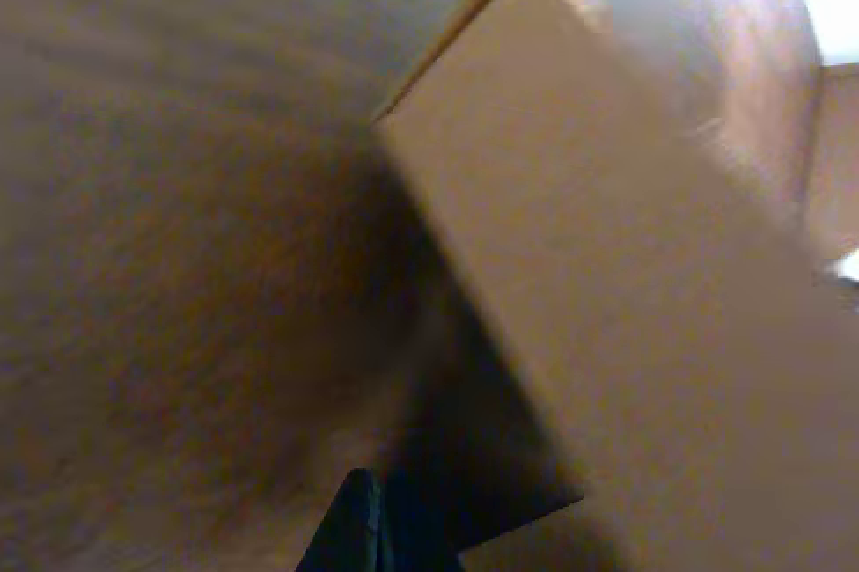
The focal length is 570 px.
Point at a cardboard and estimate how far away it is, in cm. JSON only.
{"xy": [741, 416], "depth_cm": 6.5}
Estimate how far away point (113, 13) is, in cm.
7.9
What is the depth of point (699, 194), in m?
0.071
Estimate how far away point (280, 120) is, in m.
0.103
